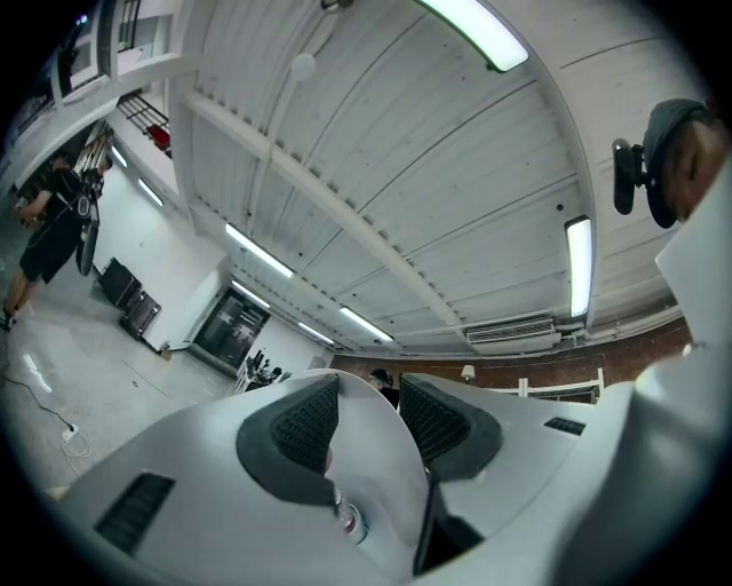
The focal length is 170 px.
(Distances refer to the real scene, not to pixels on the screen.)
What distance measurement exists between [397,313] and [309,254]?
1.802m

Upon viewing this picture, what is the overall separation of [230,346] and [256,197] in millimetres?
5170

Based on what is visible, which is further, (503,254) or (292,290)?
(292,290)

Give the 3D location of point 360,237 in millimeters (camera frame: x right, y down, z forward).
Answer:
(-57, -540, 1690)

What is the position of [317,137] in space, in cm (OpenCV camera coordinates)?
(-41.8, -130.5, 115.1)

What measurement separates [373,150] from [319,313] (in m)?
3.901

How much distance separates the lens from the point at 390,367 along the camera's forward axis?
4280 mm

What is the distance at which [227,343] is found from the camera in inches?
179.35

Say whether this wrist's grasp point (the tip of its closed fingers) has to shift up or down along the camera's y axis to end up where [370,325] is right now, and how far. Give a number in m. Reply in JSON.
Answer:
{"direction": "down", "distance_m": 0.552}

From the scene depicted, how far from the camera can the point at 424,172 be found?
1.157 m

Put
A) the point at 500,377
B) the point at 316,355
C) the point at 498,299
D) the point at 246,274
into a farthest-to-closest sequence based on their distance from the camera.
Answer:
the point at 316,355 → the point at 246,274 → the point at 500,377 → the point at 498,299

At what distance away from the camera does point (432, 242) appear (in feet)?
5.462

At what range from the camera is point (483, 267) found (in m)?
1.659

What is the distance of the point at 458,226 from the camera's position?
142.0 centimetres

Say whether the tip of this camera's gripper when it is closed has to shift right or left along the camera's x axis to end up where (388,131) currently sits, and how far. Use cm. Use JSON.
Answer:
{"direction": "right", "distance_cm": 15.1}

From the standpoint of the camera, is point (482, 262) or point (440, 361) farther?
point (440, 361)

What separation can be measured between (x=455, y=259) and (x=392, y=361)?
11.451ft

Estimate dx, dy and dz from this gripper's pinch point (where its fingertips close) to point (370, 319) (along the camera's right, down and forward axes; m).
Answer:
(0.068, 0.574, 3.581)

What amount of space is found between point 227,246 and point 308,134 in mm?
3404

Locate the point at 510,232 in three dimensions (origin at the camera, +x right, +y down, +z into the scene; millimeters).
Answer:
(1300, -525, 1244)

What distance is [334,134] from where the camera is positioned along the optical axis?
1.101 metres

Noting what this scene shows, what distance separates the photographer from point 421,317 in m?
2.910

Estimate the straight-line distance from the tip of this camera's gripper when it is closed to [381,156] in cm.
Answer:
154.4

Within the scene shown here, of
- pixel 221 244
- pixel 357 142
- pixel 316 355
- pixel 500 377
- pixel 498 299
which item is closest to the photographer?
pixel 357 142

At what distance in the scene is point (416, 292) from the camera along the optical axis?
6.911 feet

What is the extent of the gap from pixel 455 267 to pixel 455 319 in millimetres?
1061

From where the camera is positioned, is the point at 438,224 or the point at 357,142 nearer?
the point at 357,142
